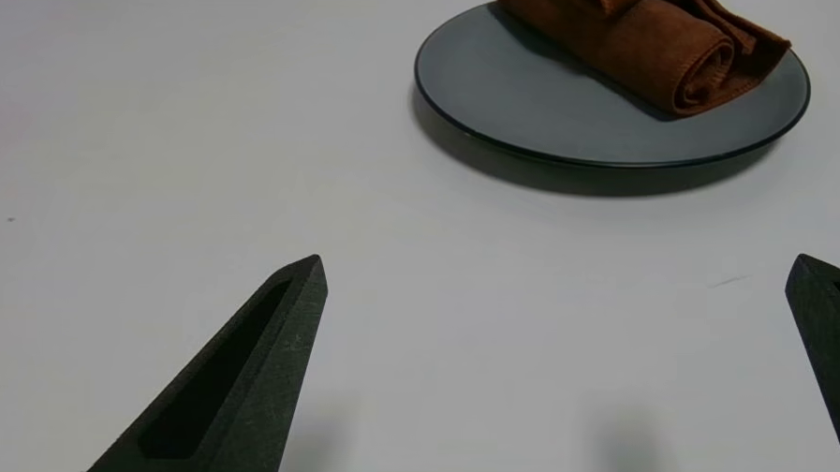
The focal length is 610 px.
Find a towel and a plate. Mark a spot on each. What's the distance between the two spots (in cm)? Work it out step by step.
Towel: pixel (624, 9), depth ≈ 35.4 cm
Plate: pixel (503, 82), depth ≈ 38.1 cm
Difference in the image plane ≈ 7.8 cm
Depth difference = 38.1 - 35.4 = 2.7 cm
Total distance = √(difference in the image plane² + depth difference²) = √(7.8² + 2.7²) = 8.3 cm
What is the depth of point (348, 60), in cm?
43.5
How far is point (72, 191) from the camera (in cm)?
31.8
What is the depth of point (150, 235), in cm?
29.1
